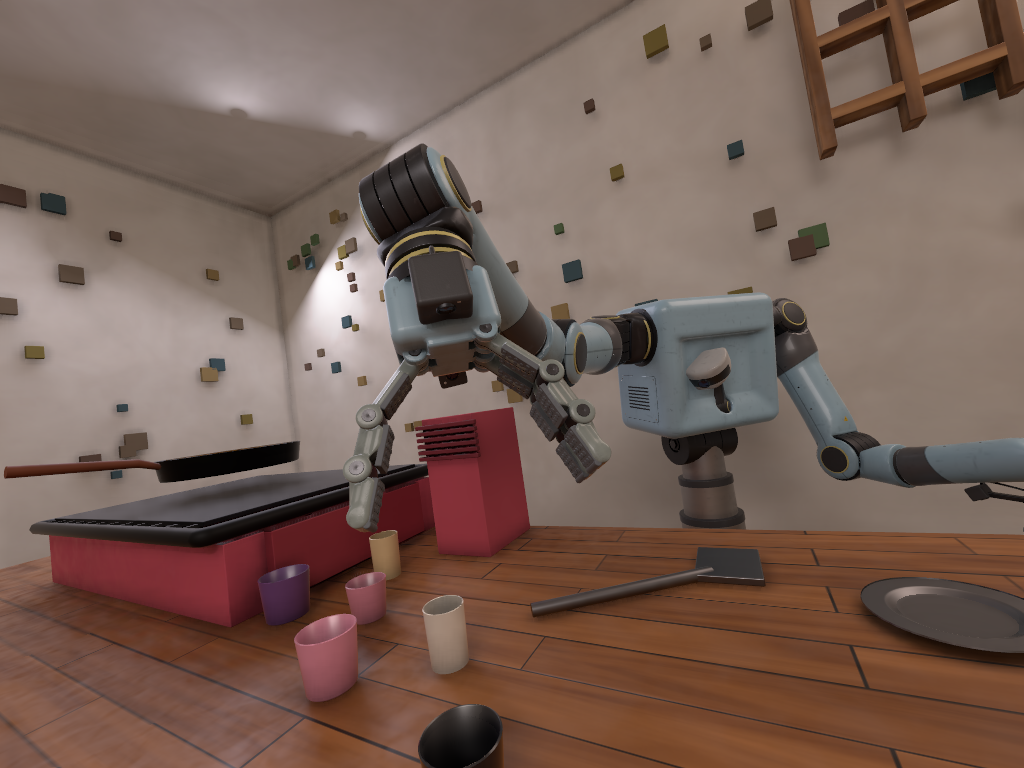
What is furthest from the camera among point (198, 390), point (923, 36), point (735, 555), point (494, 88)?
point (198, 390)

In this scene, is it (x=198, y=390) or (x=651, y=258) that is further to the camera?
(x=198, y=390)

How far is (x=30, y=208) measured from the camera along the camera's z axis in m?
1.904

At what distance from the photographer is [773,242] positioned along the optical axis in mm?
1470

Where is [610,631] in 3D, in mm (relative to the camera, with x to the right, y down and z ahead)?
(109, 273, 456)

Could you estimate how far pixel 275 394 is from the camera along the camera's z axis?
276.6 centimetres

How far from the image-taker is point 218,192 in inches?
100.70

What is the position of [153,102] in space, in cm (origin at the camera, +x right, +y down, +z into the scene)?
(-160.1, -125.7, 184.4)

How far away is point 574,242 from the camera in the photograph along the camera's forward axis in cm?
183.1

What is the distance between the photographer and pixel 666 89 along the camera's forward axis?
1.632 meters

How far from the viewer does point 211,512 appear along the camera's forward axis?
0.714 m

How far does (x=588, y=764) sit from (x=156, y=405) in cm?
273.0

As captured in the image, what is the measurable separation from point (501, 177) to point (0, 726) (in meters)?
2.137

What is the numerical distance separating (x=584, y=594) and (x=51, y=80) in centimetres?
271.8

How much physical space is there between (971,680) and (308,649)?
22.13 inches

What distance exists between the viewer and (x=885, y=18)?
1186mm

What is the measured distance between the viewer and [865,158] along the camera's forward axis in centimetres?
134.3

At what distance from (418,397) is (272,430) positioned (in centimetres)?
115.9

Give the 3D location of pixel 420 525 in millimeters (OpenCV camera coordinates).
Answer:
(-206, 319, 929)

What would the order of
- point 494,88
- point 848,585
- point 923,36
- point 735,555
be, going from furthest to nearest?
1. point 494,88
2. point 923,36
3. point 735,555
4. point 848,585

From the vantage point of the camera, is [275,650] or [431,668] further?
[275,650]

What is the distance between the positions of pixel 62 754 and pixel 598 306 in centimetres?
174.7

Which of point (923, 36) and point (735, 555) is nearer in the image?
point (735, 555)
